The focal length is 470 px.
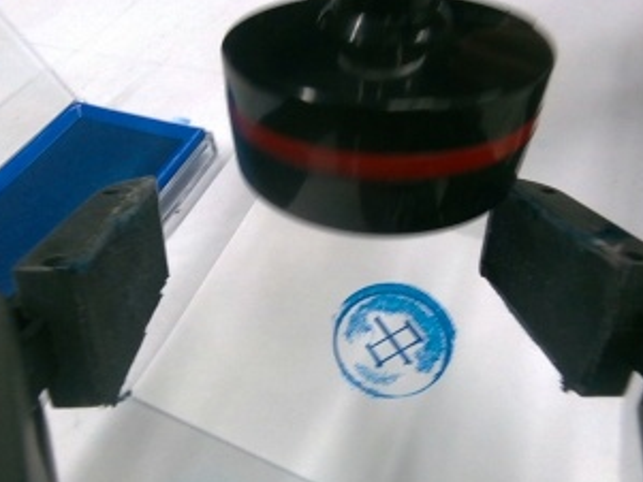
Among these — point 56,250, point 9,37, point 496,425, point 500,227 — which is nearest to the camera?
point 56,250

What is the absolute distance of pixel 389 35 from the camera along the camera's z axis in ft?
0.239

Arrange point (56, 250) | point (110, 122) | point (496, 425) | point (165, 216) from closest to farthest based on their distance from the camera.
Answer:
point (56, 250) < point (496, 425) < point (165, 216) < point (110, 122)

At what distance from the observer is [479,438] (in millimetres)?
141

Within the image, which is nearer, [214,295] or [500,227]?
[500,227]

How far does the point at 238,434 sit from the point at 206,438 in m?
0.011

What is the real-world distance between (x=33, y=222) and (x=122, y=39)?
177 mm

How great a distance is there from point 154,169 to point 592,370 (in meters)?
0.183

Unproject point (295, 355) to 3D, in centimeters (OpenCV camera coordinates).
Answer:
(-0.9, 4.0, 16.2)

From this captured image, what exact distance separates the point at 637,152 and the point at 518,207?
0.154m

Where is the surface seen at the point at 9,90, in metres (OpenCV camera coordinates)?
(-0.199, -0.096, 0.285)

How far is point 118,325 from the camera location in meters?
0.084

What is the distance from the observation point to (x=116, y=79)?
0.919 ft

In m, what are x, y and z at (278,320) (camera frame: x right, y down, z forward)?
(-0.016, 0.029, 0.171)

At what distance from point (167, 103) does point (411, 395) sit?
205mm

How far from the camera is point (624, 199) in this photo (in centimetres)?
19.2

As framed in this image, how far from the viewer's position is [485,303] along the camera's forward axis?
168 mm

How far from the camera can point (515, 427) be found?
0.142 m

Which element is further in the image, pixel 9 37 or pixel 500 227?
pixel 9 37

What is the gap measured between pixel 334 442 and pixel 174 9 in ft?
1.043

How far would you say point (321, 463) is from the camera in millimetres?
140

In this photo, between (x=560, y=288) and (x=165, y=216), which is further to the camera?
(x=165, y=216)

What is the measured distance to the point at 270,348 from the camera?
164 millimetres
